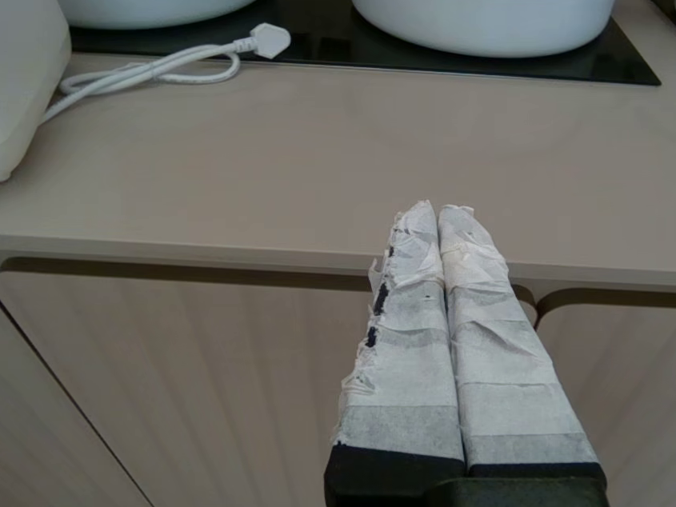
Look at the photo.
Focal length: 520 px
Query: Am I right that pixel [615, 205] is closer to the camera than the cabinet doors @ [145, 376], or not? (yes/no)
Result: yes
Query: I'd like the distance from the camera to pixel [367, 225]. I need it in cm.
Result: 37.4 cm, roughly.
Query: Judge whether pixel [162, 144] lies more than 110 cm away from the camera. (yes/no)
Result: no
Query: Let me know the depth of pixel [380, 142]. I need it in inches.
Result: It's roughly 17.6 in from the lens.
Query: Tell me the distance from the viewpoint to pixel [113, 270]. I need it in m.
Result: 0.399 m or so.
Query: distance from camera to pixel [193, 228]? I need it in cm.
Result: That's 37.7 cm.
